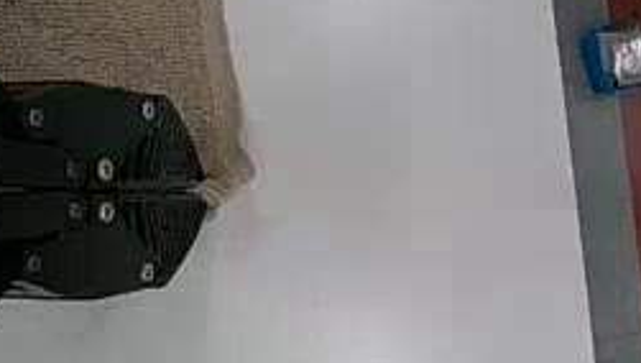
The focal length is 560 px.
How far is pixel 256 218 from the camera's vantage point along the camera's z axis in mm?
228

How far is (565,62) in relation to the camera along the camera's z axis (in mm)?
1724

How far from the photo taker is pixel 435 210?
0.277m

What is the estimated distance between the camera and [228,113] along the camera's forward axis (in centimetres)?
22.6

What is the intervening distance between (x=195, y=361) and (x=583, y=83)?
1.849m

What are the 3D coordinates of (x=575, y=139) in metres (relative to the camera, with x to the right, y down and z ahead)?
(0.817, -0.135, 1.690)

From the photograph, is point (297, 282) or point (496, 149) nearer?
point (297, 282)

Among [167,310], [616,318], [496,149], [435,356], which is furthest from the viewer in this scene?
[616,318]

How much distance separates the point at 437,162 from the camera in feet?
0.928

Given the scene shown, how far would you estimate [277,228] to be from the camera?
0.232 metres

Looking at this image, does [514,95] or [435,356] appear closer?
[435,356]

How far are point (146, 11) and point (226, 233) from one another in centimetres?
8.7

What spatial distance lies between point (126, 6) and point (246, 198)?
82 millimetres

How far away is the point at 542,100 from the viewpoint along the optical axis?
0.337 meters

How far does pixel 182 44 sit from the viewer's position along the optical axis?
0.714 feet

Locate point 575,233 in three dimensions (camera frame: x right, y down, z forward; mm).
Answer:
(161, 33, 333)

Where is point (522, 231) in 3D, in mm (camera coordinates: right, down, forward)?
(116, 29, 308)

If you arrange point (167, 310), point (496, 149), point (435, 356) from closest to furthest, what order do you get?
point (167, 310) < point (435, 356) < point (496, 149)

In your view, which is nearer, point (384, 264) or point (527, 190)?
point (384, 264)

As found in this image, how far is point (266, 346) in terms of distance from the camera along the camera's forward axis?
0.221m

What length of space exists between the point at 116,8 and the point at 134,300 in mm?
103

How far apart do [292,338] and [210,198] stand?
66mm

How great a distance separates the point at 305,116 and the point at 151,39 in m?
0.069
